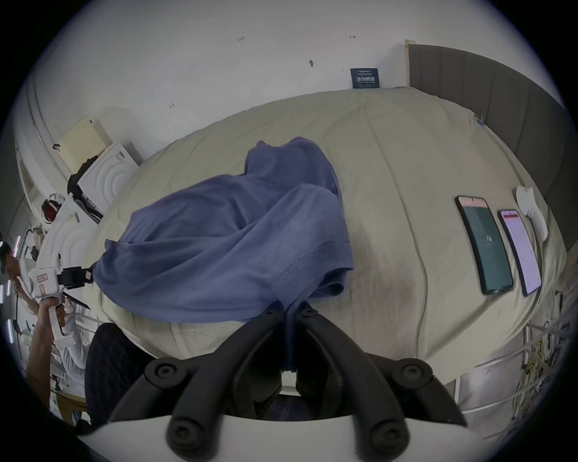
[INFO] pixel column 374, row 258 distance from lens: 18.4 cm
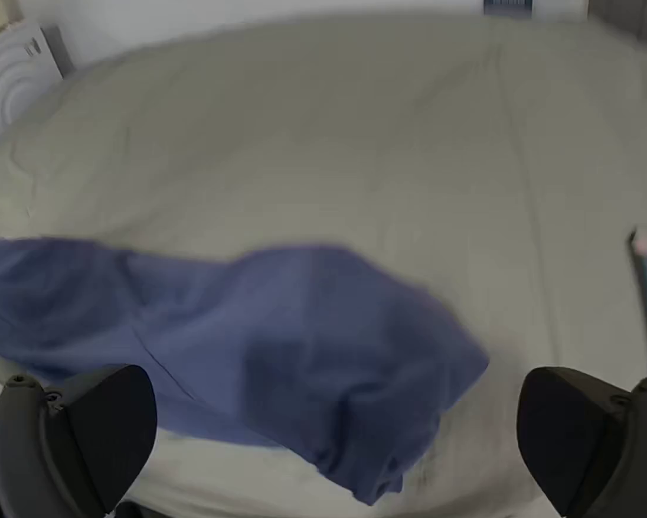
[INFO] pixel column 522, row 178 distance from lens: 29.9 cm
